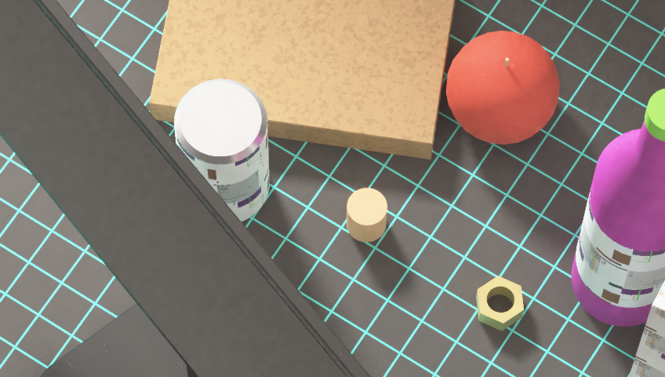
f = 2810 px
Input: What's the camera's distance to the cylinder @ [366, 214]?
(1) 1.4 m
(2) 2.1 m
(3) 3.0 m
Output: (2)
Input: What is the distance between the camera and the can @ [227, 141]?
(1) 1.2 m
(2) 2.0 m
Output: (2)
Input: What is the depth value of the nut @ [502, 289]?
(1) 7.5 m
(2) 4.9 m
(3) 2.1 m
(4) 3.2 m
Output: (3)
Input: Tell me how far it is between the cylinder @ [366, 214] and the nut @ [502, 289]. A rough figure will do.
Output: 0.1 m.
